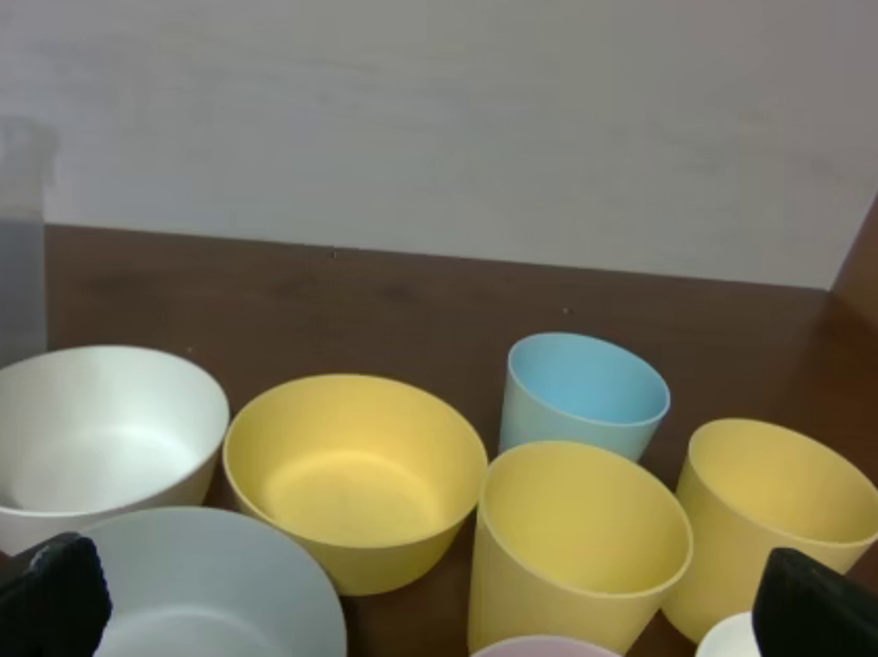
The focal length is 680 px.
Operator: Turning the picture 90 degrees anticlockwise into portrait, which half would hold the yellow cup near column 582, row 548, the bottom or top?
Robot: top
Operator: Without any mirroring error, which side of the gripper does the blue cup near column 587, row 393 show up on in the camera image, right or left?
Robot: right
